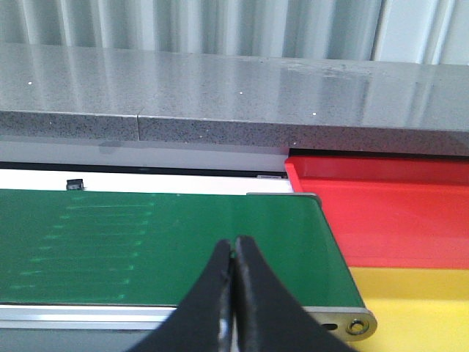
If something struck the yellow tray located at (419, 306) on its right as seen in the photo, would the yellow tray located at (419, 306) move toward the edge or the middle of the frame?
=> the middle
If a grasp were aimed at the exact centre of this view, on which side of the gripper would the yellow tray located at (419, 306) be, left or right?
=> right
